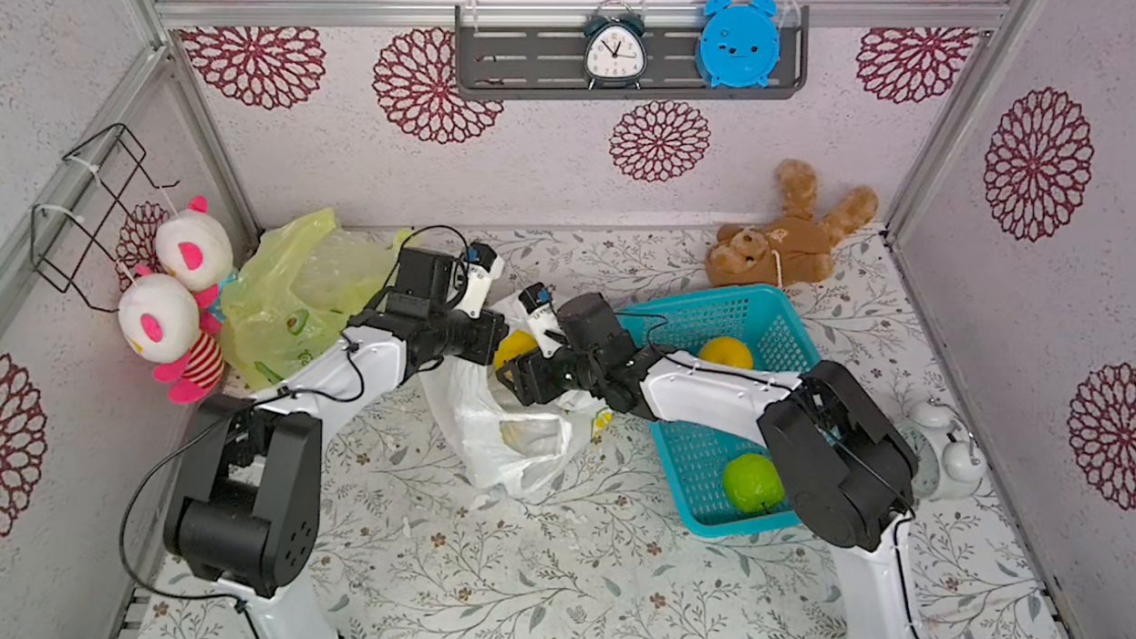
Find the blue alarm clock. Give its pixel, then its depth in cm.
(740, 32), 91.7 cm
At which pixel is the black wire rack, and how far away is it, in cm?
(76, 232), 76.5 cm
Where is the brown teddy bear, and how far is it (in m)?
(797, 247), 1.110 m
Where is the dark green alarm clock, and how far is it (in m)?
(616, 51), 0.919 m
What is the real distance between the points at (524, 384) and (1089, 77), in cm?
80.2
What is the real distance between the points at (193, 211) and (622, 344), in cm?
65.2
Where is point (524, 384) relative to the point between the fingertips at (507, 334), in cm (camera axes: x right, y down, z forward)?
2.6, 6.1, -6.8
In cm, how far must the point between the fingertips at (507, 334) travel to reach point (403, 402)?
20.3
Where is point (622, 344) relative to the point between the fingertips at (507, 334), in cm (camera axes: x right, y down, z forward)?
14.2, 0.3, -15.6
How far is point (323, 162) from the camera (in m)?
1.16
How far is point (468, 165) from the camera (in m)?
1.18
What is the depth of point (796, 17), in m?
0.94
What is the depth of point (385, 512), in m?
0.91
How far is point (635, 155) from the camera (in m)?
1.18
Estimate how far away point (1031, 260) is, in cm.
95.0
